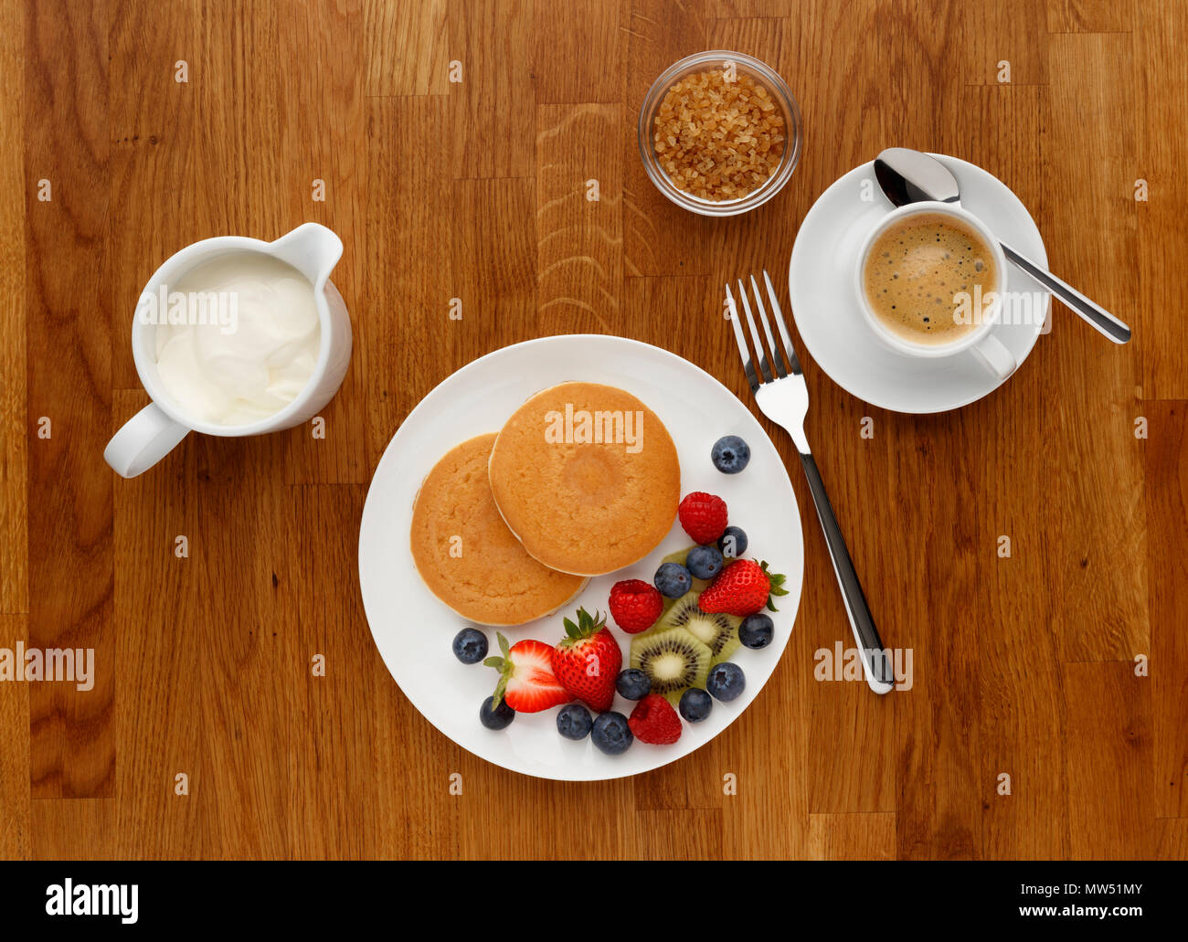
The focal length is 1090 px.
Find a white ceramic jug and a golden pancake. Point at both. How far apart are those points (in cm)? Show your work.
White ceramic jug: at (303, 407), depth ≈ 46.8 cm
Golden pancake: at (586, 478), depth ≈ 49.0 cm
Offset in the image plane ≈ 12.6 cm
Depth offset = 49.0 − 46.8 = 2.2 cm
Straight-line distance = √(offset in the image plane² + depth offset²) = √(12.6² + 2.2²) = 12.8 cm
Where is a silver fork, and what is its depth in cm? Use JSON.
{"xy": [790, 416], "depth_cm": 51.0}
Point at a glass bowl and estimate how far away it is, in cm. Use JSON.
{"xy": [759, 79], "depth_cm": 50.8}
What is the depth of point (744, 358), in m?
0.512
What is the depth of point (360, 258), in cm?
52.1
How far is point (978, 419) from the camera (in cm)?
52.3
